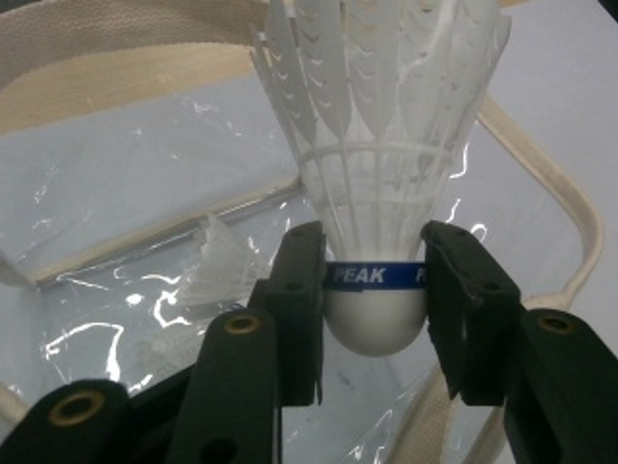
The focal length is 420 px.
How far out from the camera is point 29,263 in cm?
29.4

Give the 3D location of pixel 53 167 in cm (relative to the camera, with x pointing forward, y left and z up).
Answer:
(32.3, 19.0, 4.8)

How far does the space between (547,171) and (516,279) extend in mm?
194

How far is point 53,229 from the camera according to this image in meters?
0.31

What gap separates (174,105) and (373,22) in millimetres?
311

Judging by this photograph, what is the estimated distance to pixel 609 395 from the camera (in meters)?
0.05

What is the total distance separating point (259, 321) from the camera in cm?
7.2

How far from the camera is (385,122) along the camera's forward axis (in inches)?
3.44

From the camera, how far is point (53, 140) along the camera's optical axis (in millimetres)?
331

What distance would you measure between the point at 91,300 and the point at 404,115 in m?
0.28

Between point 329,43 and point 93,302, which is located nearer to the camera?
point 329,43

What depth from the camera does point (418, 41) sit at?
0.272 feet

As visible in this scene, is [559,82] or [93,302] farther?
[559,82]

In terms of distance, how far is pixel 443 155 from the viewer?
0.09 metres

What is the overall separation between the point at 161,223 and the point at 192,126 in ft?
0.30

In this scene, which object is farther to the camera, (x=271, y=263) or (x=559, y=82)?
(x=559, y=82)

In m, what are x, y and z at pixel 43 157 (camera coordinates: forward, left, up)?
(0.325, 0.198, 0.056)
